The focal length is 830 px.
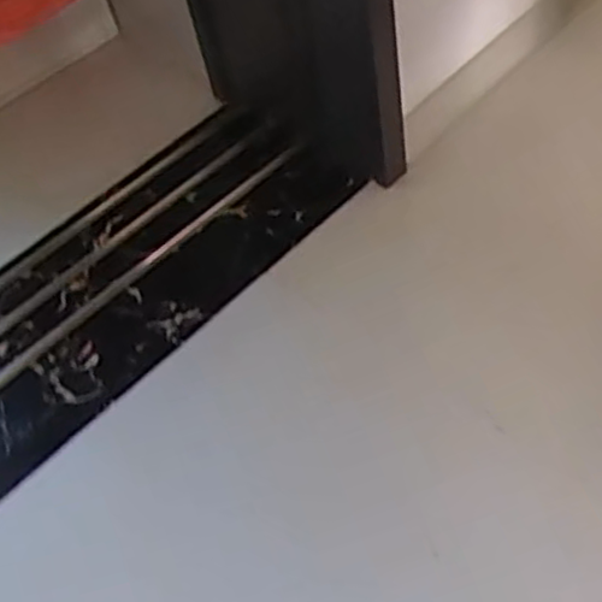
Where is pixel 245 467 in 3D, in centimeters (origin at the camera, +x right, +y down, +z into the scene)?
(-5.0, 15.3, 76.7)

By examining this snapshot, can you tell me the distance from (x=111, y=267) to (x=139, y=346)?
0.12m

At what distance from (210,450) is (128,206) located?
1.079 ft

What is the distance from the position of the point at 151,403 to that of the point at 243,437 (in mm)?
92

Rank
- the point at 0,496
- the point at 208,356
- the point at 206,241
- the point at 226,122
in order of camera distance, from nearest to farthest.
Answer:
the point at 0,496
the point at 208,356
the point at 206,241
the point at 226,122

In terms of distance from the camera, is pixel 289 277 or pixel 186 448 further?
pixel 289 277

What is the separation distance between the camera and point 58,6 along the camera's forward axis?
107.5cm

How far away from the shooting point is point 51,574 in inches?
28.61

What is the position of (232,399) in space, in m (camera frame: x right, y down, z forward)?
(-0.064, 0.093, 0.795)

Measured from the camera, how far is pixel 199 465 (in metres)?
0.76

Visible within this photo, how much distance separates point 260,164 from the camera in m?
0.98

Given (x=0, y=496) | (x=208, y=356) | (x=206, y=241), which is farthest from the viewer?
(x=206, y=241)

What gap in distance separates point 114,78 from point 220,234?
43.2 centimetres

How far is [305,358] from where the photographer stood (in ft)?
2.71

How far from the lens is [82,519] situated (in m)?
0.74

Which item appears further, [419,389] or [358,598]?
[419,389]

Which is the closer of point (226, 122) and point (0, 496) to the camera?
point (0, 496)

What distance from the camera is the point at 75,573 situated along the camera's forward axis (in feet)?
2.40

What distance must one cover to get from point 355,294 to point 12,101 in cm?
58.3

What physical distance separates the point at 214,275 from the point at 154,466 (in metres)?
0.21

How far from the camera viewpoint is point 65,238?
0.94 m

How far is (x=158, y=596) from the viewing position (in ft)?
2.42

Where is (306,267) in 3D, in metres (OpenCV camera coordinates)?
(0.007, -0.035, 0.872)
